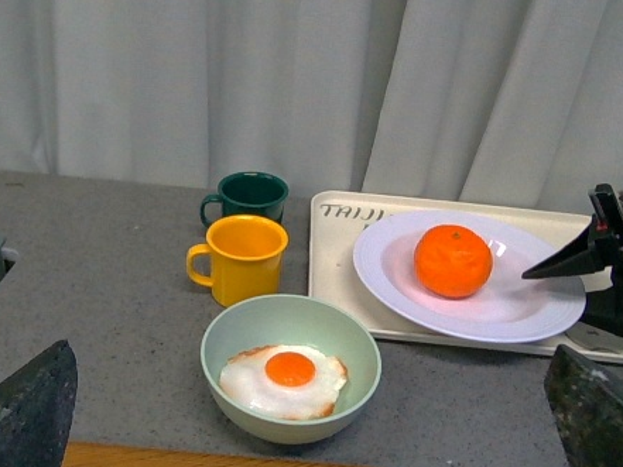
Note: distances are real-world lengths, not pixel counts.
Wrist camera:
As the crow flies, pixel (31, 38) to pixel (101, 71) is 0.094 meters.
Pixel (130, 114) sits 0.700 meters from the camera.
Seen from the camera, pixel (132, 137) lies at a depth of 0.716 meters.
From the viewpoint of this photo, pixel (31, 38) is 0.664 meters away.
